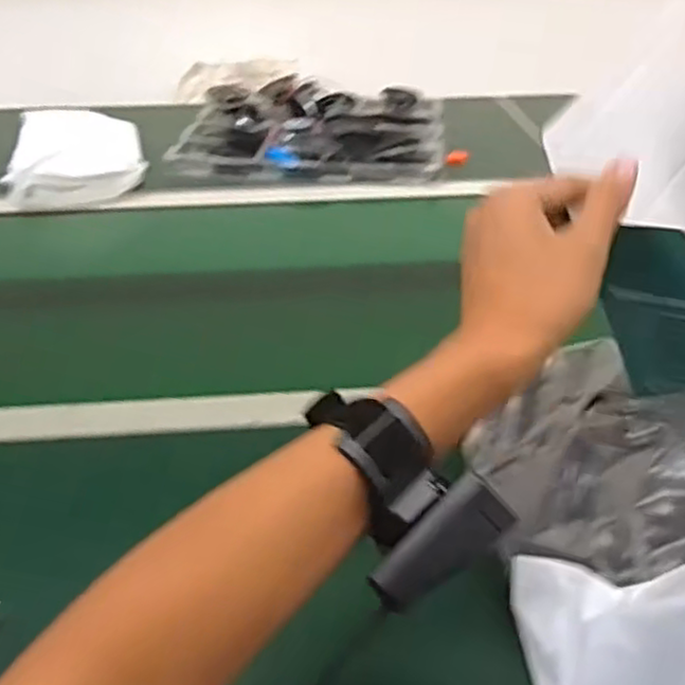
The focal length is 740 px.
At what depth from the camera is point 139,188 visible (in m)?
1.03

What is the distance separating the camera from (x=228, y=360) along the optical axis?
1.23 metres

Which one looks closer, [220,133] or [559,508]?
[559,508]

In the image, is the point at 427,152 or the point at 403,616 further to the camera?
the point at 427,152

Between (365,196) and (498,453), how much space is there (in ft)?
1.94

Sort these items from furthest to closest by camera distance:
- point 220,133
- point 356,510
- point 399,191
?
point 220,133
point 399,191
point 356,510

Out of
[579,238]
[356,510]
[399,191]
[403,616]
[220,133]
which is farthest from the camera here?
[220,133]

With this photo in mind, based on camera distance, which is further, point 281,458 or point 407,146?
point 407,146

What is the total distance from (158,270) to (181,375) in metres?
0.18

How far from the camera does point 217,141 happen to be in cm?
113.6

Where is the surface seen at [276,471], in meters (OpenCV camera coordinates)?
(-0.028, 0.055, 0.314)

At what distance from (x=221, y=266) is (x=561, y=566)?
2.881 feet

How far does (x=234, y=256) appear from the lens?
1.16 meters

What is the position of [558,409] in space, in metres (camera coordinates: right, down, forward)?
(0.151, 0.047, 0.522)

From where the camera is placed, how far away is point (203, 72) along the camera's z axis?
220.1 centimetres

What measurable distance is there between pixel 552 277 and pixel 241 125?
93.2 centimetres

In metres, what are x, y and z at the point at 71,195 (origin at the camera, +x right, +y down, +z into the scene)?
(-0.367, -0.199, 0.992)

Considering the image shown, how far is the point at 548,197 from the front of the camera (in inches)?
15.45

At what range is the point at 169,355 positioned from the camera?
118.5 cm

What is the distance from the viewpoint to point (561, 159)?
421 millimetres

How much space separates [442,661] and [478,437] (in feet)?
0.58

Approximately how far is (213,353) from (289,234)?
0.23 m

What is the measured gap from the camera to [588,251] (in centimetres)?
37.9
